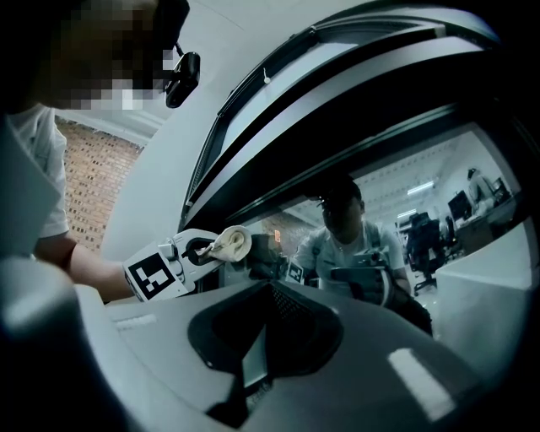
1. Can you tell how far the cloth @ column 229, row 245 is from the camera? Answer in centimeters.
22.9 centimeters
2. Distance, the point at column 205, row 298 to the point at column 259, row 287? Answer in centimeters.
4.2 centimeters
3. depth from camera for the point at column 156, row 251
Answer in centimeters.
14.9 centimeters
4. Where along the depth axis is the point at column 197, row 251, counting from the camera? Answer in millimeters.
229 millimeters
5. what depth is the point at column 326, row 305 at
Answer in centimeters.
5.6 centimeters
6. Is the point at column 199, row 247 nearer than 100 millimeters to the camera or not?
no
